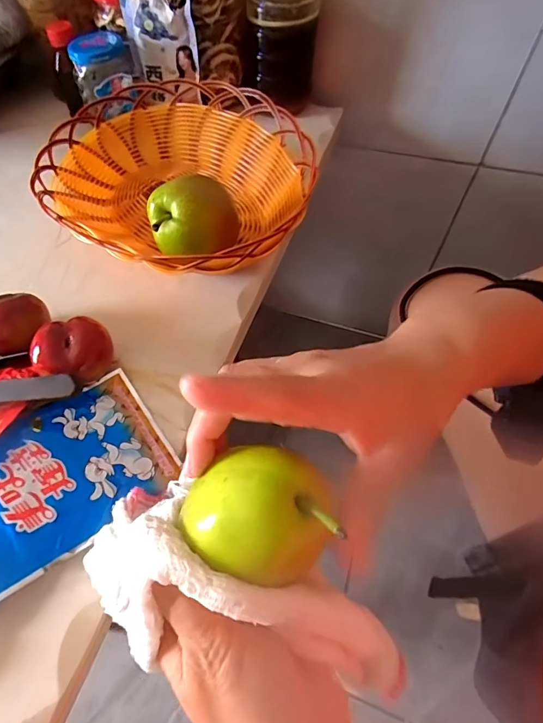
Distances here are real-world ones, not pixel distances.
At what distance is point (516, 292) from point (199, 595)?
255mm

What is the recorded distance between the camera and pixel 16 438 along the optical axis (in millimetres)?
242

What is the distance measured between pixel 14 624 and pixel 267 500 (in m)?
0.166

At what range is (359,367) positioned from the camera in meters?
0.204

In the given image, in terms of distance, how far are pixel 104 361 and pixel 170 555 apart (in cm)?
15.4

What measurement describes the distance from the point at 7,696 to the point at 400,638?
57.0 cm

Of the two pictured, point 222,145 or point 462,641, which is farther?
point 462,641

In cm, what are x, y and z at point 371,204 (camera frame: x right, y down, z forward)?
(15.5, -25.9, 68.3)

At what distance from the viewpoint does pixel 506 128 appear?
51.1 cm

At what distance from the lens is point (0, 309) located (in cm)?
27.4

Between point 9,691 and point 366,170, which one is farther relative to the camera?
point 366,170

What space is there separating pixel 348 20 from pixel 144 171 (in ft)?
0.948

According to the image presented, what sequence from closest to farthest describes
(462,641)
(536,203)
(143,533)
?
(143,533) < (536,203) < (462,641)

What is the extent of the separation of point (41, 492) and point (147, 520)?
81 mm

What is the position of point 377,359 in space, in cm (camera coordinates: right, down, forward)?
(5.1, -0.2, 21.6)

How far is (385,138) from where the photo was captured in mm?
559

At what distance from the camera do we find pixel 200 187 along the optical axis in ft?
0.941

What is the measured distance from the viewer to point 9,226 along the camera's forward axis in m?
0.386

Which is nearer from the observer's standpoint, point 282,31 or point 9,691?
point 9,691

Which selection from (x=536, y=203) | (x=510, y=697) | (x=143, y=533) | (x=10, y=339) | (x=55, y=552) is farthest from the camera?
(x=536, y=203)

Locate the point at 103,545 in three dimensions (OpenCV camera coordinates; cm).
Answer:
(-8.7, 9.3, 20.9)

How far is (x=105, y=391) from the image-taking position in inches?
11.32

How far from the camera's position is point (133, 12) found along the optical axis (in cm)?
39.5
